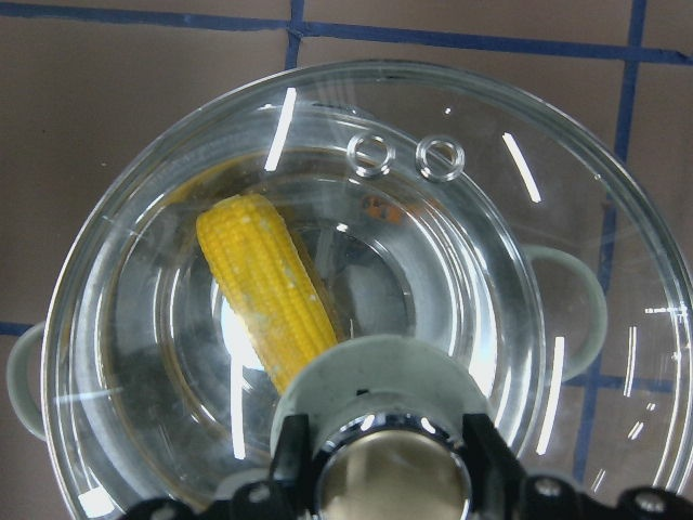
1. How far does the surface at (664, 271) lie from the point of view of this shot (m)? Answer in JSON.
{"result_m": 0.202}
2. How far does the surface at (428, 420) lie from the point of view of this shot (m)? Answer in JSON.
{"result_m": 0.135}
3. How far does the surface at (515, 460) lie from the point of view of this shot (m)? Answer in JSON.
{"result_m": 0.124}
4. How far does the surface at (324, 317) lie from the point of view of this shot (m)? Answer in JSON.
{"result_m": 0.290}
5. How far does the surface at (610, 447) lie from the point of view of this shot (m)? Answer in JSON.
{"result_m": 0.378}
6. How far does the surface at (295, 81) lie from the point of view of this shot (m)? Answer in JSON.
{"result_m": 0.206}
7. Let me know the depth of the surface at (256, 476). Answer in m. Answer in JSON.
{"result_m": 0.259}
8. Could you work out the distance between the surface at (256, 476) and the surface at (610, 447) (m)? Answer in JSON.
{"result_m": 0.273}
